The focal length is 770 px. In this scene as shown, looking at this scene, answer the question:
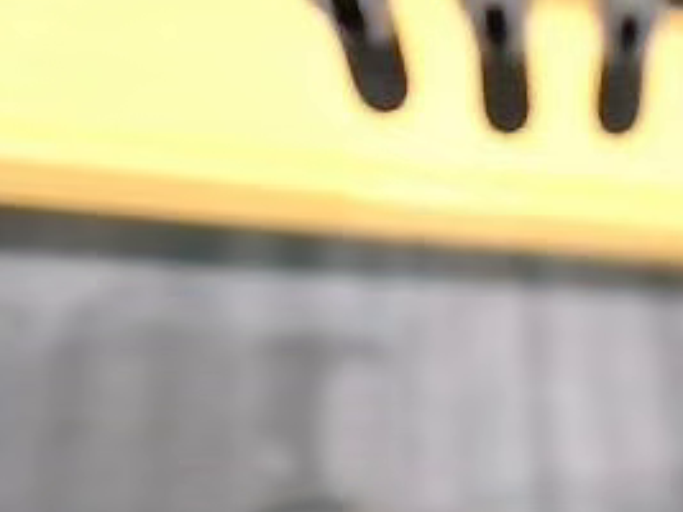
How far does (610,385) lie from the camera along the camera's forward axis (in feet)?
1.73

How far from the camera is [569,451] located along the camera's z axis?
0.51 meters

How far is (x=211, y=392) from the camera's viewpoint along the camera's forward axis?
1.695 ft

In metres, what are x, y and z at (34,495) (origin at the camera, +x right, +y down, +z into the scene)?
(-0.168, 0.137, 0.491)

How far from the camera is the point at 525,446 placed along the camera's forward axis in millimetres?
507

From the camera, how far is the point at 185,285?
546 mm

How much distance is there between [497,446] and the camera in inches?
19.93

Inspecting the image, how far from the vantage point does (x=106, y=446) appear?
19.79 inches

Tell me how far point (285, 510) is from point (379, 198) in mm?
219

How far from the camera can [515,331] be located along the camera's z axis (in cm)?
54.2

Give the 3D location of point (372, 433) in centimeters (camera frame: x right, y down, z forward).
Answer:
(2.1, 11.6, 50.8)

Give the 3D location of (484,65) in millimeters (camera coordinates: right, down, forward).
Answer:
(30, -41, 163)

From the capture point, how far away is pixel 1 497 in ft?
1.61
